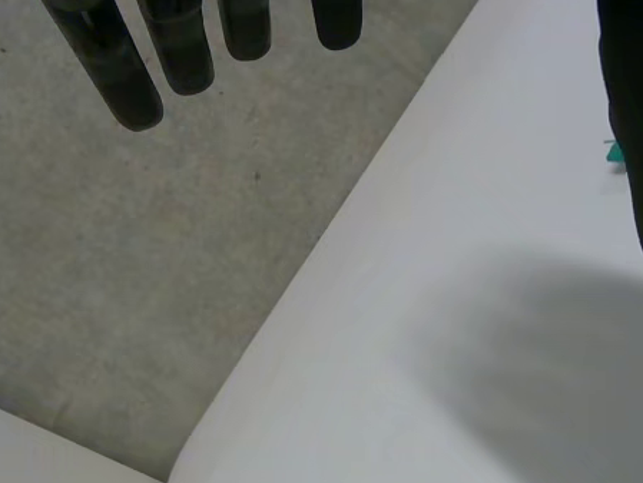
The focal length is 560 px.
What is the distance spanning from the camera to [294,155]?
25.49 inches

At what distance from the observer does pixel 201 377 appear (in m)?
0.66

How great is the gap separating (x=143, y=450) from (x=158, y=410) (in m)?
0.05

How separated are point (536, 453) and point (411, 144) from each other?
403mm

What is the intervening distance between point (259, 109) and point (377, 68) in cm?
14.6

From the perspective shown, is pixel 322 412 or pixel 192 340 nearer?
pixel 322 412

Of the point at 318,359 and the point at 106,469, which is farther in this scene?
the point at 106,469

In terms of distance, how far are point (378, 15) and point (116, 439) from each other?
0.57 meters

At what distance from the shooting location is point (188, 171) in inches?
24.62

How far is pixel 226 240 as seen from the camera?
64.6cm

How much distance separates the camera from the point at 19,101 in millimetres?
580

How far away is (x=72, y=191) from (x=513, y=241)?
0.47 m

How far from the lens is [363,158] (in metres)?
0.66

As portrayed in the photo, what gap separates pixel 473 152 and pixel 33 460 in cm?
51.3

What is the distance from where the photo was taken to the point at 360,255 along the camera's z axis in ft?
1.67

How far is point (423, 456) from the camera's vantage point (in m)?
0.27

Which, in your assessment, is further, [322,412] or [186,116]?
[186,116]

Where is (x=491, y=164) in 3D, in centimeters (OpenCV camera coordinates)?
(12.1, -5.5, 39.4)

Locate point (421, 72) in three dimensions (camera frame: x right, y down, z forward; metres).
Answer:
(0.119, -0.201, 0.663)

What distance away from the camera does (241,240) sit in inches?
25.56

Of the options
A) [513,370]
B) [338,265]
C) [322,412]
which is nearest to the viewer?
[513,370]

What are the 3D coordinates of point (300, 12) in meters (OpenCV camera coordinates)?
(-0.023, -0.254, 0.625)

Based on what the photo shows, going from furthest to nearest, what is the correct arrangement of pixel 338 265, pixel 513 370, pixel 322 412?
pixel 338 265 → pixel 322 412 → pixel 513 370
